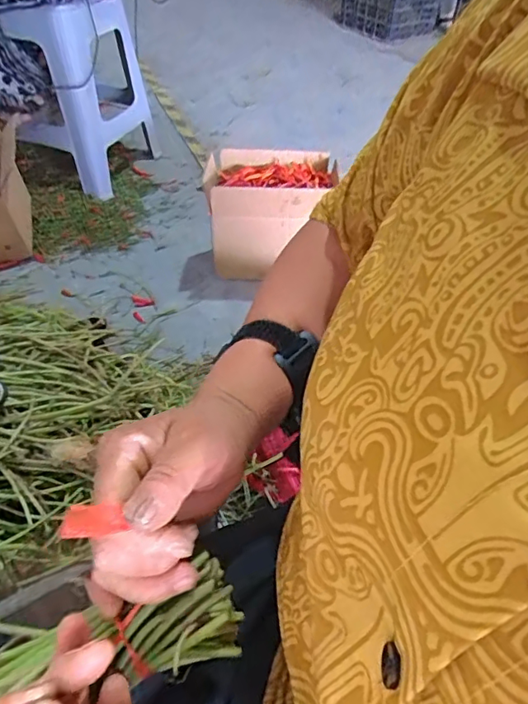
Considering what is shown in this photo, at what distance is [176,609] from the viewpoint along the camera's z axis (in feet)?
0.838

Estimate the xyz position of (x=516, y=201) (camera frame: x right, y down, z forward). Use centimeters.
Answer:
(8.3, -5.0, 16.6)

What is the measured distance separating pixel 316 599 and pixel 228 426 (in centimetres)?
10.3

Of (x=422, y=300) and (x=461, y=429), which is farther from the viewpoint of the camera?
(x=422, y=300)

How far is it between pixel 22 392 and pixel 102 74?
137.5 centimetres

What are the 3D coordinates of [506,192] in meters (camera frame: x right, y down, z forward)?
(0.082, -0.054, 0.170)

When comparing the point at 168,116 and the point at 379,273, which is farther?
the point at 168,116

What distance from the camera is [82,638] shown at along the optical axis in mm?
230

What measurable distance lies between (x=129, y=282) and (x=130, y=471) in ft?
3.493

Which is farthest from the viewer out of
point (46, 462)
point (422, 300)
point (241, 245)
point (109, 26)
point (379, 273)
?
point (109, 26)

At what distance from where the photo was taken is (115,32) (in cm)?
150.9

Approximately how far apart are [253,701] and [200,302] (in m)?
0.978

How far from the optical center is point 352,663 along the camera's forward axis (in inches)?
6.92

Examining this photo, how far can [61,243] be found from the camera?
137.2 centimetres

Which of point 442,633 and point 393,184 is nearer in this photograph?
point 442,633

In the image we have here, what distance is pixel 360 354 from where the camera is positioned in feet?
0.635

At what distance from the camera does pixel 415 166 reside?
0.840 feet

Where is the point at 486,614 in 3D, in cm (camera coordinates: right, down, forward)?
(5.5, 6.5, 12.7)

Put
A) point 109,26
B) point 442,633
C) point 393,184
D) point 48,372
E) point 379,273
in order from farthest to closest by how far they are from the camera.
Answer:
point 109,26 > point 48,372 > point 393,184 > point 379,273 > point 442,633

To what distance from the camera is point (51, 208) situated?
4.737 feet

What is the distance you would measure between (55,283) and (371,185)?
1106 mm

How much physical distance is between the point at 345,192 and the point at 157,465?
0.221m

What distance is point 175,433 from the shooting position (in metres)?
0.256
